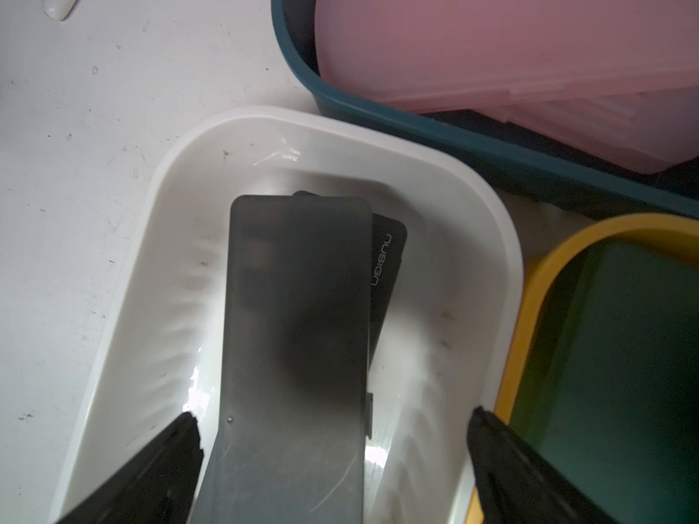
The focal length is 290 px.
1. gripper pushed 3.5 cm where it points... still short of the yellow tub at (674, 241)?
yes
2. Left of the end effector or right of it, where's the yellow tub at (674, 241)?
right
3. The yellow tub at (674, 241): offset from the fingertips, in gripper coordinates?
13.6 cm to the right; 4.1 cm up; 4.7 cm forward
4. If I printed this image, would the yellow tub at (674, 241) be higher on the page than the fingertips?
yes
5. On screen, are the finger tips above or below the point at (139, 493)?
above
